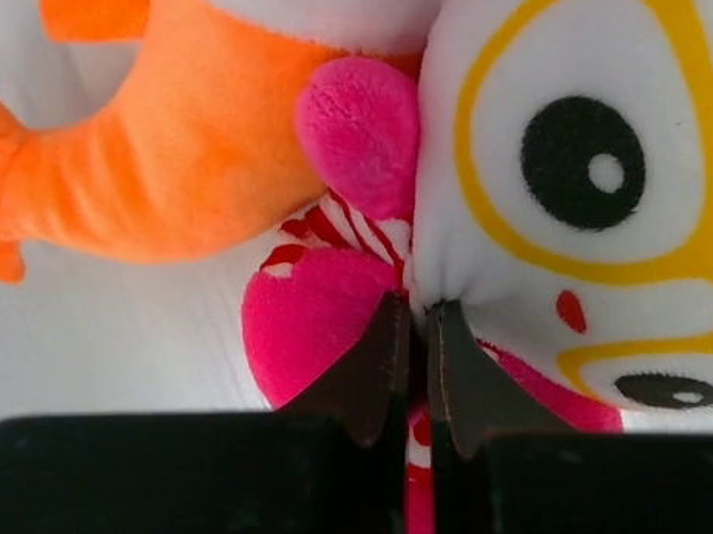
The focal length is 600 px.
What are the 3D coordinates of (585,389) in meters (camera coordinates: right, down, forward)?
(0.048, 0.025, 0.122)

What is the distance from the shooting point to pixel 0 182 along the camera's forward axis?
6.20 inches

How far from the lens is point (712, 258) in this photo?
99 millimetres

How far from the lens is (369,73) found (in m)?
0.11

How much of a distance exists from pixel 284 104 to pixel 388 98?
0.91 inches

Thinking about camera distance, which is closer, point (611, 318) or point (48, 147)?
point (611, 318)

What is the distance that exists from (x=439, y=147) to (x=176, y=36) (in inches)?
2.27

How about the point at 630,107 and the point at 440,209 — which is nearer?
the point at 630,107

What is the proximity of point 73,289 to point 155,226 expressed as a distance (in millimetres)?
81

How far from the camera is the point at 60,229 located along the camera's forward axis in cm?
15.3

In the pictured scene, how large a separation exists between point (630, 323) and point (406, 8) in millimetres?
72

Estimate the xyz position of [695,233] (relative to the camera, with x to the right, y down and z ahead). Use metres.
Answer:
(0.058, -0.006, 0.098)

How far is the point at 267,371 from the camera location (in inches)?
5.77

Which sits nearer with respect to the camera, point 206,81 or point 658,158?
point 658,158

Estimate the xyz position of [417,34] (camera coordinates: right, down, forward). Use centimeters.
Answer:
(1.2, -4.5, 11.3)

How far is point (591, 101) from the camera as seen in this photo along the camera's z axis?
9.6cm

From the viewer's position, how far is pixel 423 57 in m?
0.11

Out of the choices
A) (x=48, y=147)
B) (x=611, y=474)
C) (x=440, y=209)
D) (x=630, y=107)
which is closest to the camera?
(x=611, y=474)

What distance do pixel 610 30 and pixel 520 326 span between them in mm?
59

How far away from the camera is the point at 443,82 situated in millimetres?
107

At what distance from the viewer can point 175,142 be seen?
13.1 cm

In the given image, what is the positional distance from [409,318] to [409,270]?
0.01 metres

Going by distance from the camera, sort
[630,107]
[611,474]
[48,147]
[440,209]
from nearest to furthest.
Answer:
1. [611,474]
2. [630,107]
3. [440,209]
4. [48,147]
